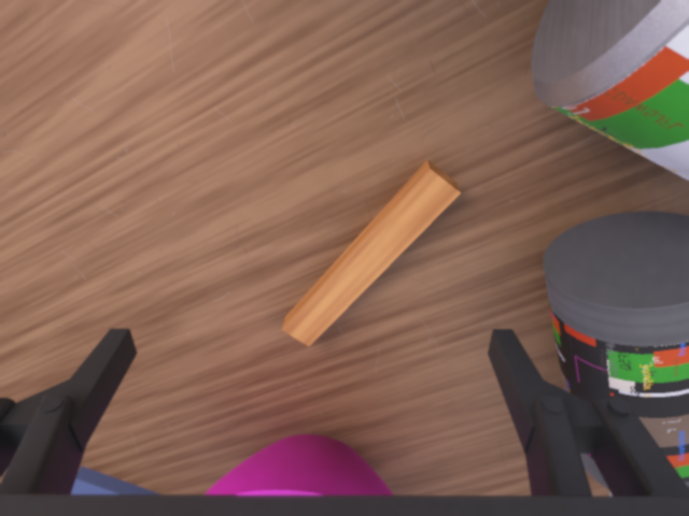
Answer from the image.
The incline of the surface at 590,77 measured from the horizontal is 64 degrees.
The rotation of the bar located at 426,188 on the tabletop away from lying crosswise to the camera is 53 degrees.
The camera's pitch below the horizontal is 58 degrees.
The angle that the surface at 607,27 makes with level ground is 90 degrees.
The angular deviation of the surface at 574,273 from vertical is 0 degrees.
